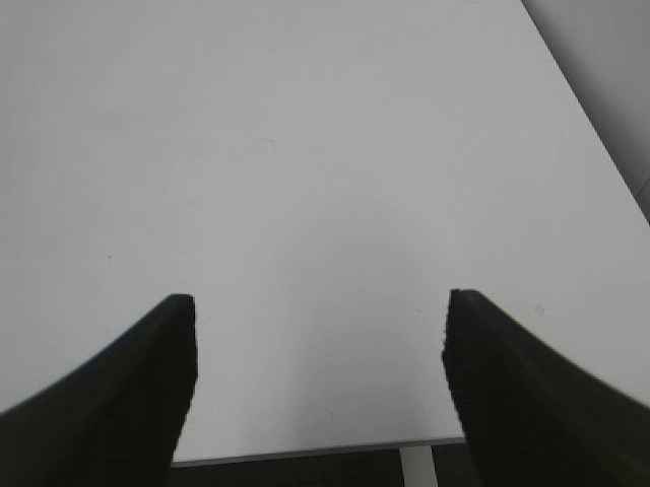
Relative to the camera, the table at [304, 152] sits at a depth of 47 centimeters.
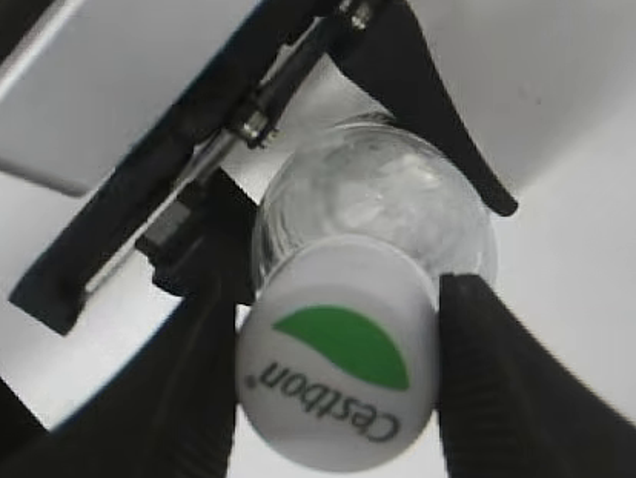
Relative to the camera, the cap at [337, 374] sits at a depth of 11 centimeters.
